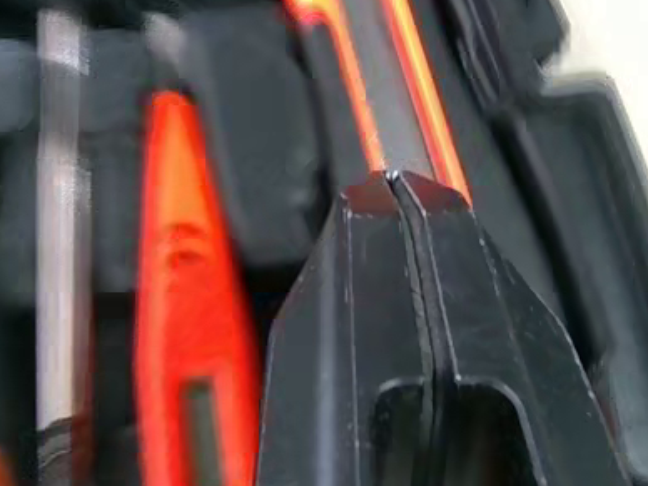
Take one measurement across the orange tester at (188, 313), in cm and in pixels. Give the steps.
True size ≈ 1.8 cm
Edge pixels: (134, 313), (249, 313)
Size in the image = 249 - 134 = 115 px
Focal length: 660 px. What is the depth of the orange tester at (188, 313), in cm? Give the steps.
Distance from the camera = focal length · true size / size in the image = 660 · 1.8 / 115 = 10.3 cm
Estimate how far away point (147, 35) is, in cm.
12.8
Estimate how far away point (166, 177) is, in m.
0.114
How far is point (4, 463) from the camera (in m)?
0.096
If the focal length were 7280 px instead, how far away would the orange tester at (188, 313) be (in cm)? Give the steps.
Distance from the camera = focal length · true size / size in the image = 7280 · 1.8 / 115 = 113.9 cm
